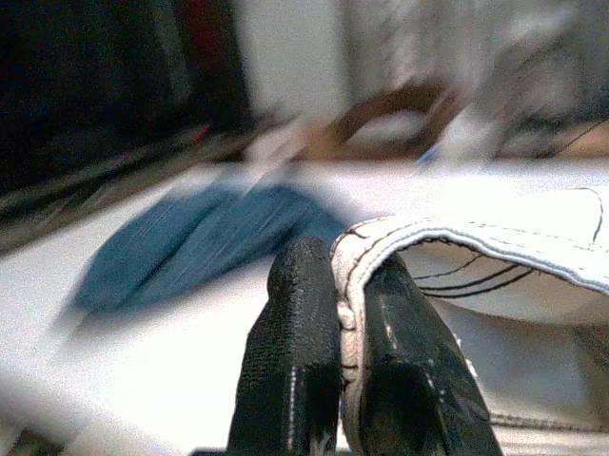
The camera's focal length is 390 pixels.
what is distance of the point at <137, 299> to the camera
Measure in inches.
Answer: 17.3
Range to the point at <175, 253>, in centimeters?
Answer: 48.2
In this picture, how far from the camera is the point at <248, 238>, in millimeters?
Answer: 509
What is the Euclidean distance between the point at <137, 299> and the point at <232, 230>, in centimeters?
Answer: 14.5
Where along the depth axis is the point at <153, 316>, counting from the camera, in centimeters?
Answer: 43.1
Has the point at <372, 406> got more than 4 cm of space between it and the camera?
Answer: Yes
